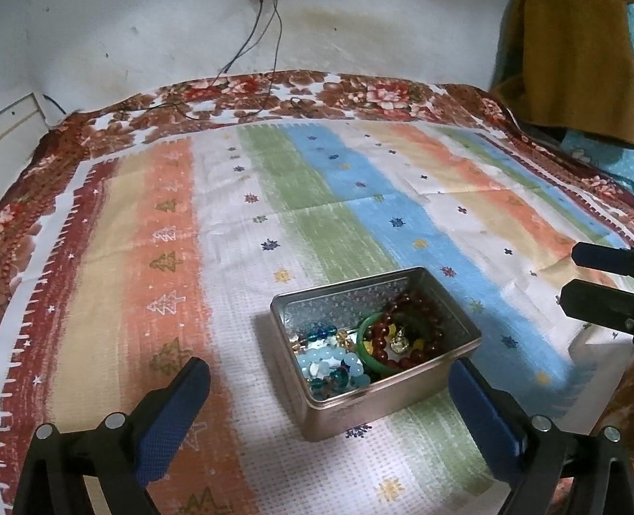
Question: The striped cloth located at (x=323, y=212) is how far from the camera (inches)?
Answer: Depth: 16.9 inches.

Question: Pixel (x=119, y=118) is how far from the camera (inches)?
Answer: Depth: 28.1 inches.

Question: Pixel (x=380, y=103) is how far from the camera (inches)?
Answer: Depth: 37.5 inches.

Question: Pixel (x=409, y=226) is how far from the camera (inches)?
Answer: Depth: 16.6 inches.

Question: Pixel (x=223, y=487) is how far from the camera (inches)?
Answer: Depth: 6.0 inches.

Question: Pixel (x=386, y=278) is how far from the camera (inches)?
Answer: Depth: 9.8 inches.

